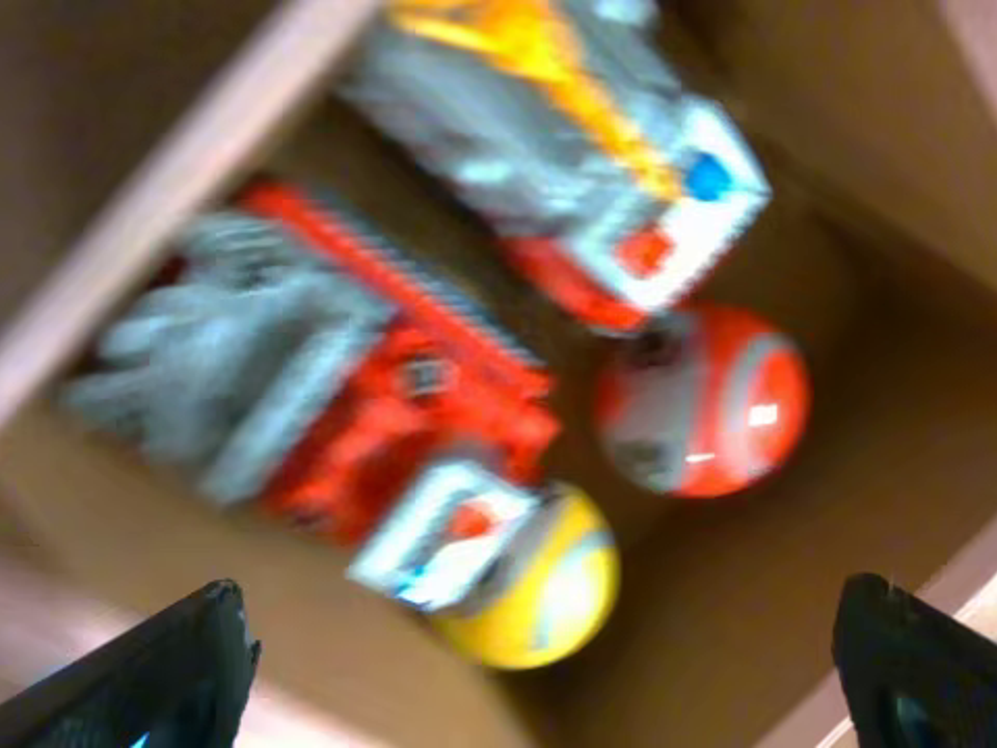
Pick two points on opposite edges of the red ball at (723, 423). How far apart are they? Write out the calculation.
Actual size ~ 5.3 cm
Edges: (639, 339), (772, 472)
Apparent size = sqrt((772 - 639)**2 + (472 - 339)**2) = 188 px
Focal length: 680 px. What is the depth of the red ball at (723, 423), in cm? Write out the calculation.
Distance = focal length * actual size / apparent size = 680 * 5.3 / 188 = 19.2 cm
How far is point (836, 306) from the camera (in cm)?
24.2
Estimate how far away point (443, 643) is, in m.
0.201
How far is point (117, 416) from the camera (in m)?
0.139
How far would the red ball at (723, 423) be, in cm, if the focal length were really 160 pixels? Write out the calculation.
Distance = focal length * actual size / apparent size = 160 * 5.3 / 188 = 4.5 cm
